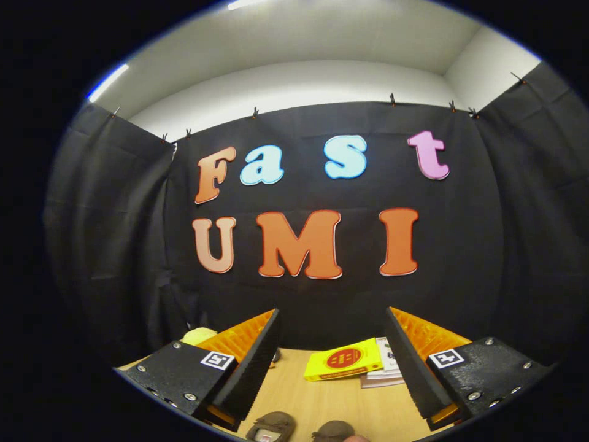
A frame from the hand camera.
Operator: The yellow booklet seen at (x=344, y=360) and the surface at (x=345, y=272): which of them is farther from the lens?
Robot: The surface at (x=345, y=272)
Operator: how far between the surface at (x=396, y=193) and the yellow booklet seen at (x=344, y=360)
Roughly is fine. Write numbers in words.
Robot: Seven hundred forty-nine millimetres
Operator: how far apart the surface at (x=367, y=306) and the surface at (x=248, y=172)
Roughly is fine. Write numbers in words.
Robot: Nine hundred four millimetres
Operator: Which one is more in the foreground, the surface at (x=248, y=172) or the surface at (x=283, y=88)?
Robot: The surface at (x=248, y=172)
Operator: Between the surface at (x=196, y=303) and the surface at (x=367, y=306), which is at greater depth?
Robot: The surface at (x=196, y=303)
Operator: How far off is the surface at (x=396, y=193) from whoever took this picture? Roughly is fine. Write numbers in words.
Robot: Seven hundred forty-six millimetres
